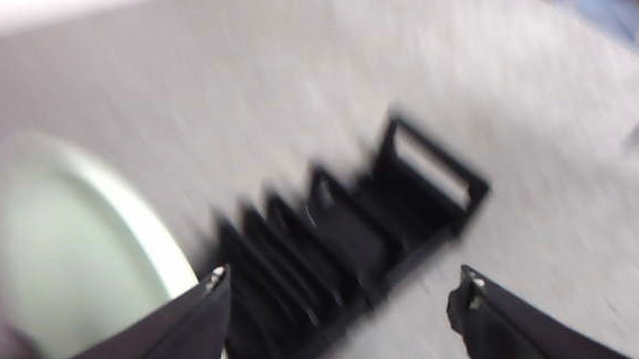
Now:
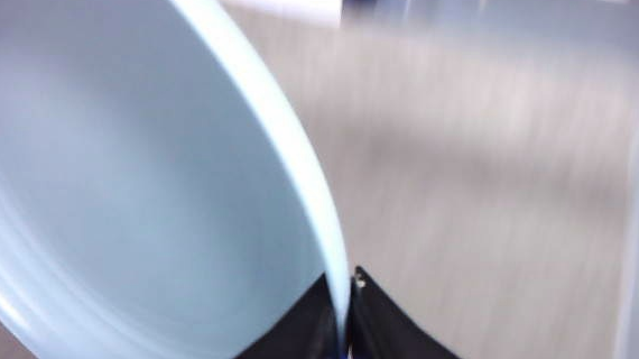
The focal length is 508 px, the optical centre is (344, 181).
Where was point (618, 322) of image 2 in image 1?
out of view
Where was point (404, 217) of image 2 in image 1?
[588, 185]
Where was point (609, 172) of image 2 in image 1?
out of view
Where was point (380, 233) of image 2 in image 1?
[564, 190]
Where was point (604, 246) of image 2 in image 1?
out of view
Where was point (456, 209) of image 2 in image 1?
[638, 197]
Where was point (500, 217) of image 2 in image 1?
out of view
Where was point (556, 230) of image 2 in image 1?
out of view
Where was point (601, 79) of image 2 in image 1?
out of view
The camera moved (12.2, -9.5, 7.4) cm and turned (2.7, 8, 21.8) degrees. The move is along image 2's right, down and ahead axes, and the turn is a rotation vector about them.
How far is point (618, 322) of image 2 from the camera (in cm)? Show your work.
Same point in image 1: out of view, so can't triangulate
Depth by eye ≈ 46.1 cm
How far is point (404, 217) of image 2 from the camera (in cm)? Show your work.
Same point in image 1: (588, 185)
Lens distortion: small
Without the rotation = (588, 185) rotated by (-2.7, -8, -21.8) degrees = (496, 135)
Parallax in x = 496 - 404 = 92 px
Pixels from centre = 496 - 344 = 152 px
Depth = (focal length · move right - pixels from centre · move ahead) / parallax = (508 · 12.2 - 152 · 7.4) / 92 = (6197.6 - 1124.8) / 92 = 5072.8 / 92 = 55.1 cm
